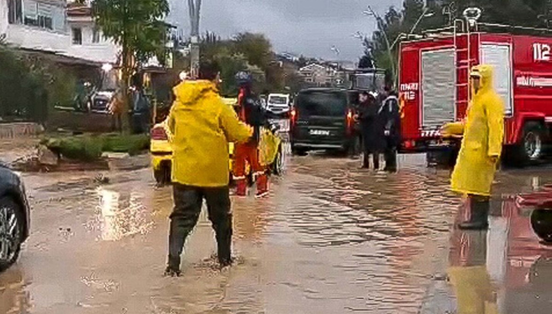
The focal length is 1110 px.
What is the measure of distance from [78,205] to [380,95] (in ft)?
31.3

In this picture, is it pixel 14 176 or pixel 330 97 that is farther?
pixel 330 97

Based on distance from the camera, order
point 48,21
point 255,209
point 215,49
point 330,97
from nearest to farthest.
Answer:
point 255,209
point 330,97
point 48,21
point 215,49

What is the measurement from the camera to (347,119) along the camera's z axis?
86.6 ft

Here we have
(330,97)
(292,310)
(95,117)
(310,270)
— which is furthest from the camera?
(95,117)

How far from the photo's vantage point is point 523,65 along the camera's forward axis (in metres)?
22.4

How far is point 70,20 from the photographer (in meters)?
67.7

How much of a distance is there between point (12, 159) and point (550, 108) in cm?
1118

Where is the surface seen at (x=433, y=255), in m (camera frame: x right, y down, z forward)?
(1.50, 0.94, 10.62)

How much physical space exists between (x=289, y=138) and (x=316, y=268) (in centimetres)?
1837

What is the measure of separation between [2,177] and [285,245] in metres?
2.94

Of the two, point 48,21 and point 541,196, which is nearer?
point 541,196

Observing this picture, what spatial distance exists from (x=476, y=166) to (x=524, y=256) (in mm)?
1401

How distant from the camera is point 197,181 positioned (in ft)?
30.4

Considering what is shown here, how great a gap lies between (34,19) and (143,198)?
42.0 m

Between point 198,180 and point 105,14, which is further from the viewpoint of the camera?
point 105,14

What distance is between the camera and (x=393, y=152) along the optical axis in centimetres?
2127

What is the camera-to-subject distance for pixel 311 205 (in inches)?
593

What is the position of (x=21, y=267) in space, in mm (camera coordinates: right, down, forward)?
(-2274, 987, 9937)

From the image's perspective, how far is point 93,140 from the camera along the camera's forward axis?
21.7 meters

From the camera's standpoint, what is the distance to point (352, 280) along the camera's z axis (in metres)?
9.23

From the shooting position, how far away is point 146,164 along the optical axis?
880 inches

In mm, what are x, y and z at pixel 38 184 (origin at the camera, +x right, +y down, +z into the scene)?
(-3902, 445, 18280)
